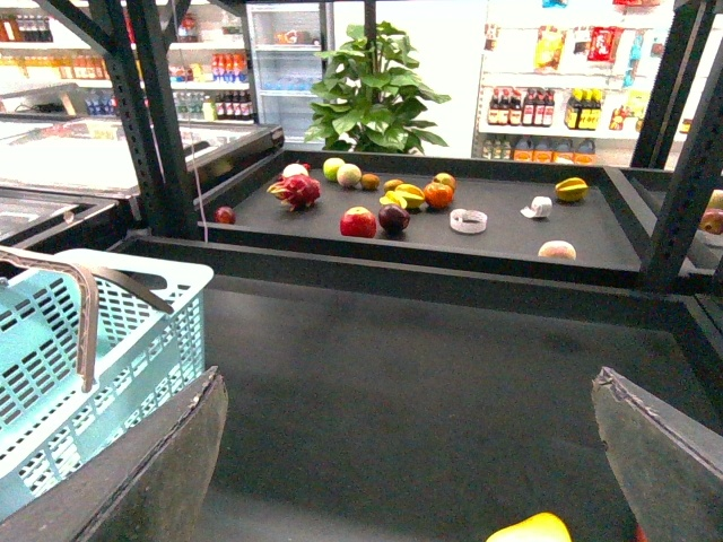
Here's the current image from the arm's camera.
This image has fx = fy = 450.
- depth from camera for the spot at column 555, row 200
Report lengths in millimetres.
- around 1391 mm
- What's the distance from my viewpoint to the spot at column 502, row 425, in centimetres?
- around 64.8 cm
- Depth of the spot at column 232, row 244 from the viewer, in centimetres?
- around 107.5 cm
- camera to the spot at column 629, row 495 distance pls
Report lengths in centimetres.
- around 8.6 cm
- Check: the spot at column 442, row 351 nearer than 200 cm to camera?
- yes
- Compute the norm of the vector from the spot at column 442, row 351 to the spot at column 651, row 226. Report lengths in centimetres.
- around 66.8 cm
